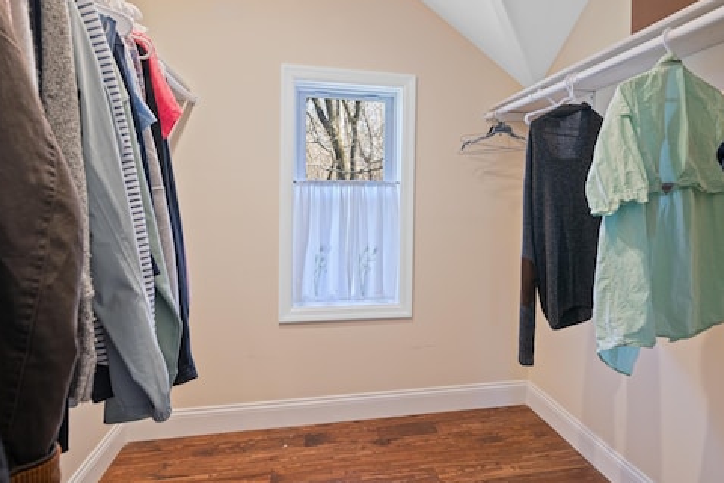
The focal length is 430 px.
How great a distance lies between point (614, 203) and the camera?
1.09m

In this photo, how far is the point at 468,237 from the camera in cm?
248

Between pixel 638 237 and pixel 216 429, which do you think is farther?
pixel 216 429

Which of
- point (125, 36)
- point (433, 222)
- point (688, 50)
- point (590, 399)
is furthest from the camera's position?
point (433, 222)

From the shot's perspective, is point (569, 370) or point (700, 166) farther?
point (569, 370)

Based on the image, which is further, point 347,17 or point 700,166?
point 347,17

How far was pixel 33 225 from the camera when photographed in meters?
0.48

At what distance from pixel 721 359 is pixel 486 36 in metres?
1.79

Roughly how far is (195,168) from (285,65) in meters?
0.70

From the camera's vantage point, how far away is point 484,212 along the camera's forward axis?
8.11 ft

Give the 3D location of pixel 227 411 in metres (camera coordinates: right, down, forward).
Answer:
(-0.69, 0.87, 2.38)

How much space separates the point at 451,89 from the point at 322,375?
68.8 inches

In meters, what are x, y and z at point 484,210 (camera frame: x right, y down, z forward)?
(0.73, -0.18, 2.47)

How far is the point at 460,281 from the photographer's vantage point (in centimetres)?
250

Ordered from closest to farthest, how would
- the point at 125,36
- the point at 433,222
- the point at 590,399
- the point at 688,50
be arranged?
the point at 125,36 → the point at 688,50 → the point at 590,399 → the point at 433,222

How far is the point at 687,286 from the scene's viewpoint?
1.14 meters

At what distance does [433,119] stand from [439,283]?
3.06 feet

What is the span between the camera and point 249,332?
2382 mm

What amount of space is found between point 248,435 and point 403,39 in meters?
2.26

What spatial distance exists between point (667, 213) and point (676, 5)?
25.2 inches

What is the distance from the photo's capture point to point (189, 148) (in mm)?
2242

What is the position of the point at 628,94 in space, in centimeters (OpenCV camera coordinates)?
(74, -41, 112)

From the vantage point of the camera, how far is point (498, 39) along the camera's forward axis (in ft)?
7.07
